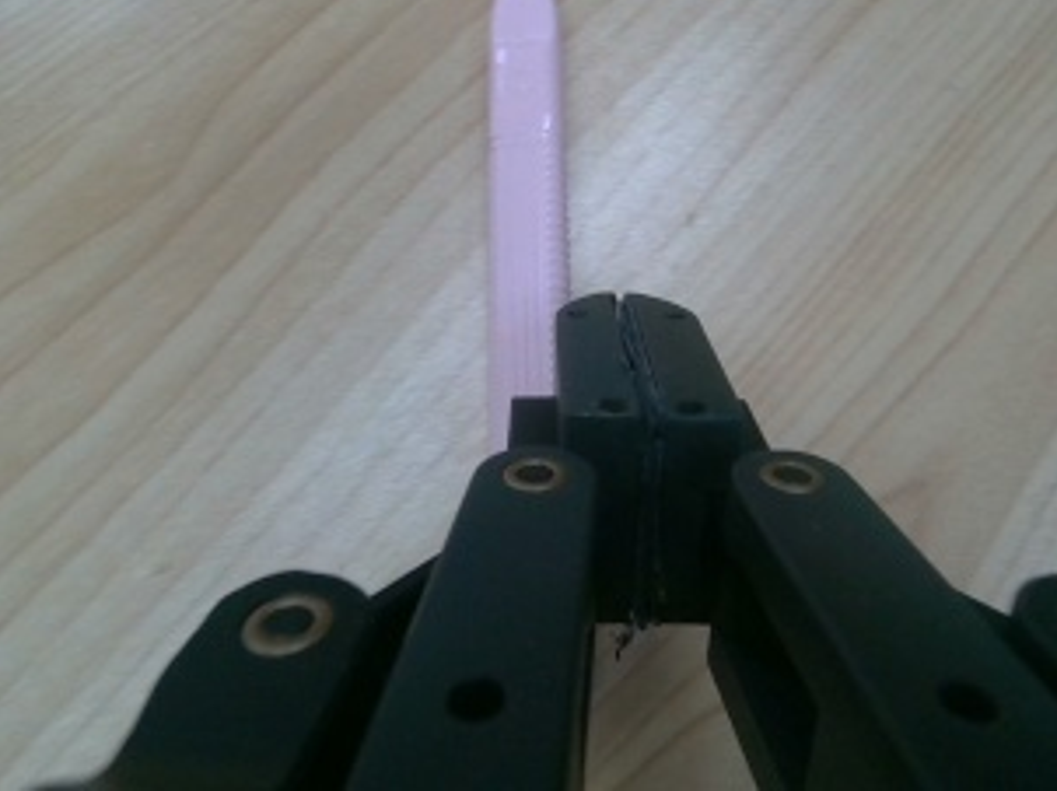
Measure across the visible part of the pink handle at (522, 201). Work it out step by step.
True size ~ 1.2 cm
Edges: (491, 201), (565, 201)
Size in the image = 565 - 491 = 74 px
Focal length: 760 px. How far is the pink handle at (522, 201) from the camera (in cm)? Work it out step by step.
Distance from the camera = focal length * true size / size in the image = 760 * 1.2 / 74 = 12.3 cm
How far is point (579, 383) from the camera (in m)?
0.09
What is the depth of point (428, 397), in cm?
11.8
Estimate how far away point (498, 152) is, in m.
0.13
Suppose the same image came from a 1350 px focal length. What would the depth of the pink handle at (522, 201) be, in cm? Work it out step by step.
Distance from the camera = focal length * true size / size in the image = 1350 * 1.2 / 74 = 21.9 cm
